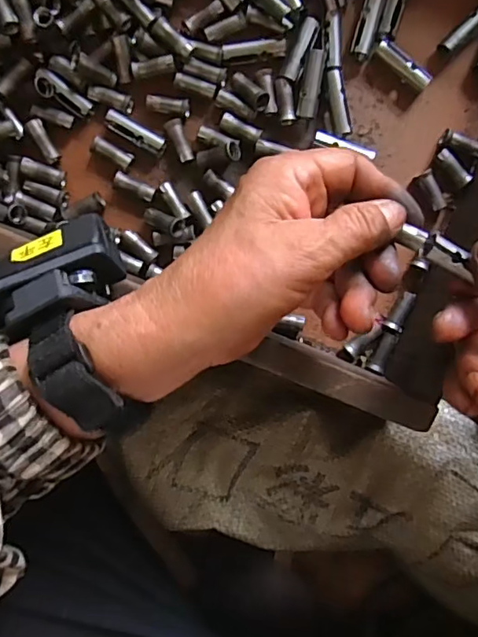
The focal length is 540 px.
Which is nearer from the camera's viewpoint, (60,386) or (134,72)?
(60,386)

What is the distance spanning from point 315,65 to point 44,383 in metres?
0.23

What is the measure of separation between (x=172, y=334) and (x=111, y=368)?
0.03 meters

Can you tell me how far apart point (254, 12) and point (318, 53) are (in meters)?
0.04

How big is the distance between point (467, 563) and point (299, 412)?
0.473 feet

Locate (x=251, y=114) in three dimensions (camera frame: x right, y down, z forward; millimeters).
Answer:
(7, -119, 312)

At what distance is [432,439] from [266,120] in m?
0.22

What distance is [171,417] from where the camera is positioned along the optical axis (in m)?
0.34

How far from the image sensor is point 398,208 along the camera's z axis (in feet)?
0.77

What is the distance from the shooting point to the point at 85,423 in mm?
223

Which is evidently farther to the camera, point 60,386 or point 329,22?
point 329,22

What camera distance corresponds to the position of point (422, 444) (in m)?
0.33

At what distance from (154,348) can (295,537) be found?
0.670 ft

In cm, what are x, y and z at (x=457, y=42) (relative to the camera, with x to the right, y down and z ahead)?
(12.7, -16.1, 30.7)

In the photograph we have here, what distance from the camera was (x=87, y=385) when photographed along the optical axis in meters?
0.21

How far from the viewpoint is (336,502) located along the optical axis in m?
0.34

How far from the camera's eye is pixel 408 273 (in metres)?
0.33

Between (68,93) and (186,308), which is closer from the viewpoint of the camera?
(186,308)

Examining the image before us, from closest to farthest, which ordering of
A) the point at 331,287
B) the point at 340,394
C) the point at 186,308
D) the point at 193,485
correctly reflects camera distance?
the point at 186,308 < the point at 331,287 < the point at 340,394 < the point at 193,485

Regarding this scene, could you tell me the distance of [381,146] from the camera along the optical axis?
323 millimetres

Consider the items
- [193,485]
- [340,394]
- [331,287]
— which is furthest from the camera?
[193,485]

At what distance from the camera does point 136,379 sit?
0.23m

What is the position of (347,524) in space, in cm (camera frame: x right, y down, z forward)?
(6.8, 12.8, 33.7)
